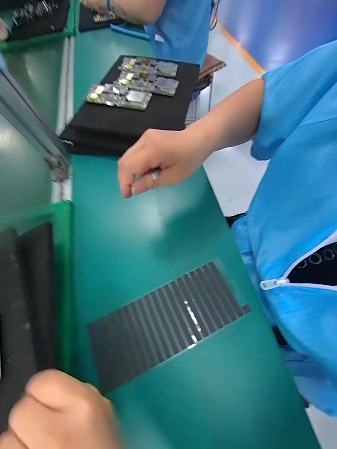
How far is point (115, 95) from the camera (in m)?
0.396
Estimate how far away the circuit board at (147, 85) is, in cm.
43.4
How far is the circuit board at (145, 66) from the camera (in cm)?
46.6
